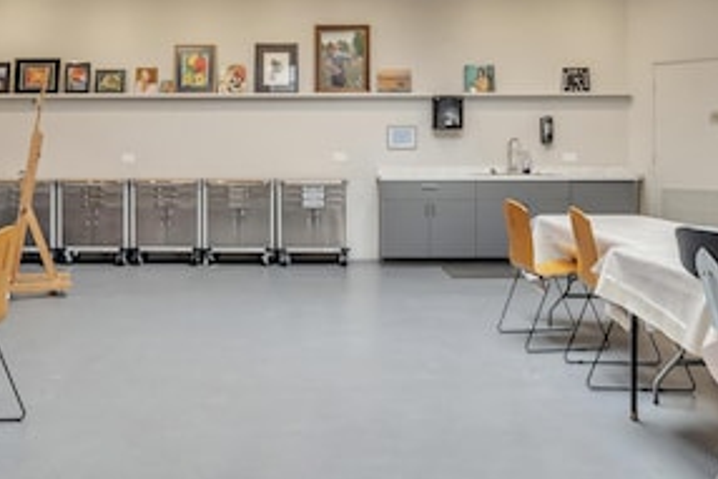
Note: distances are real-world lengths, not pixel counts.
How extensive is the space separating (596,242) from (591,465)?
160 cm

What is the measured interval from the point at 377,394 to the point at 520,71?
230 inches

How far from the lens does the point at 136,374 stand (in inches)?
161

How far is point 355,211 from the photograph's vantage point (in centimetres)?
856

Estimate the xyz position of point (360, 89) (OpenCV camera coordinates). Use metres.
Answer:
(0.00, -1.87, 8.38)

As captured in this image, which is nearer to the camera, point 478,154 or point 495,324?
point 495,324

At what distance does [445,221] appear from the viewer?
8.28 metres

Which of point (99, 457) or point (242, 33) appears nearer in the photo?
point (99, 457)

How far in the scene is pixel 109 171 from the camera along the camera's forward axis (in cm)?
834

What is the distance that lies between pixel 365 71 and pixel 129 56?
292 cm

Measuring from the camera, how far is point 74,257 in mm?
8067

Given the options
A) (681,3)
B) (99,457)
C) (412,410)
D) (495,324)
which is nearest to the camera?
(99,457)

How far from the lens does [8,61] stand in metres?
8.09

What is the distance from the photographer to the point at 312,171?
28.0ft

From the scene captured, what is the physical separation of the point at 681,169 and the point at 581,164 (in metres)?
1.09

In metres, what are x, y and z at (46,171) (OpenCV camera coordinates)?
(-3.90, -0.86, 8.33)

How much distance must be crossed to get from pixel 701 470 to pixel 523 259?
191cm

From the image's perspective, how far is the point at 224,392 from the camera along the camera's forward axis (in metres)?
3.83

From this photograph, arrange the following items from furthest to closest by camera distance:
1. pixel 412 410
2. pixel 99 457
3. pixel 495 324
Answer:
pixel 495 324 > pixel 412 410 > pixel 99 457

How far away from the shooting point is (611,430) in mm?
3475

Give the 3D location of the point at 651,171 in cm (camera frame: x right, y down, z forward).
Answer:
(346, -86, 861)

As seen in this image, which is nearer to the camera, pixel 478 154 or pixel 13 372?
pixel 13 372

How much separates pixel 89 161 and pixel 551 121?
571 centimetres
